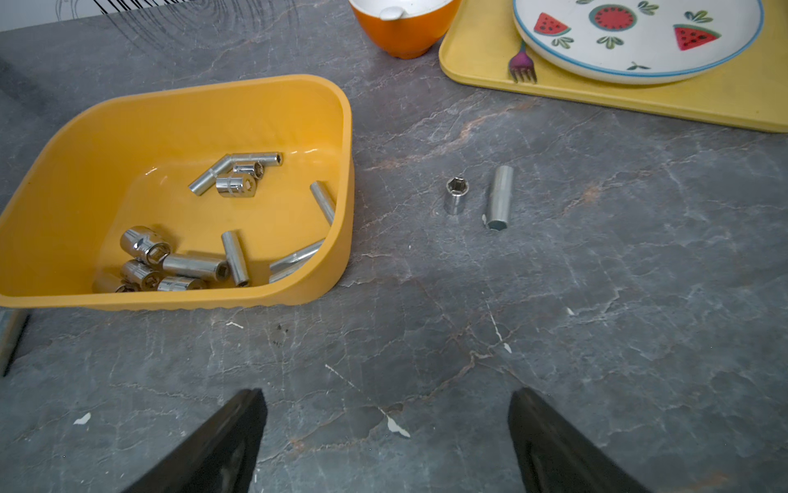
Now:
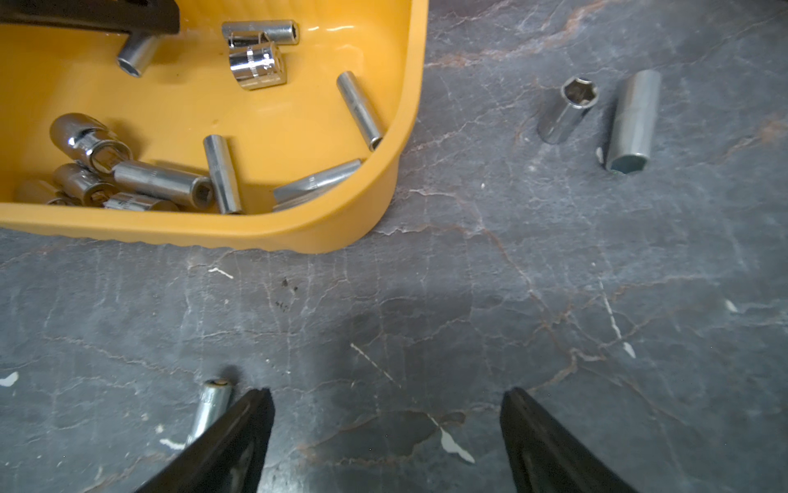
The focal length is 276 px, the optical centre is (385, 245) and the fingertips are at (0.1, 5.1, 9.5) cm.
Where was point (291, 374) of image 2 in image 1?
[285, 391]
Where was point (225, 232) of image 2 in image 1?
[238, 297]
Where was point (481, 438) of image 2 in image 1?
[414, 419]
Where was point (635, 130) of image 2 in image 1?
[498, 204]
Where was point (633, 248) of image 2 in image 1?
[508, 279]
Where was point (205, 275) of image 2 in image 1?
[223, 327]
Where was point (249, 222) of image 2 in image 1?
[256, 291]
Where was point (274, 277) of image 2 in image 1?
[272, 324]
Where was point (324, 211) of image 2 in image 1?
[302, 275]
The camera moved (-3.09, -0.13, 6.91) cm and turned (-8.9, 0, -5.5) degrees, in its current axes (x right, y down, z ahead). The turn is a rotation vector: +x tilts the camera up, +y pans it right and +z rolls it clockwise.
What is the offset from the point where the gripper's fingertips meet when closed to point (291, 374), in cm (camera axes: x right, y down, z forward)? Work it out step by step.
In image 1: (285, 391)
Lens distortion: small, but non-square pixels can throw off triangulation
Estimated depth ≈ 12.8 cm
Right of the camera ≈ -4.4 cm
Down from the camera ≈ 5.6 cm
Offset = (right, down, depth) − fingertips = (-4.4, 5.6, 12.8) − (0.1, 5.1, 9.5) = (-4.5, 0.5, 3.3) cm
Is that point where the fingertips would close? no
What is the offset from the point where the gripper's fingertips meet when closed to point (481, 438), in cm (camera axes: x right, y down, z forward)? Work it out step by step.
In image 1: (414, 419)
Lens distortion: small
Without the rotation = (414, 419) rotated by (8.9, 0, 5.5) degrees = (398, 366)
Parallax in x = 398 − 481 = -83 px
Pixels from centre = 398 − 385 = 13 px
Depth = (focal length × move right − pixels from centre × move ahead) ÷ parallax = (276 × (-3.09) − 13 × 6.91) ÷ (-83) = (-852.84 − 89.83) ÷ (-83) = -942.67 ÷ (-83) = 11.4 cm
Right of the camera ≈ 4.0 cm
Down from the camera ≈ 7.4 cm
Offset = (right, down, depth) − fingertips = (4.0, 7.4, 11.4) − (0.1, 5.1, 9.5) = (3.9, 2.3, 1.9) cm
Is that point where the fingertips would close? no
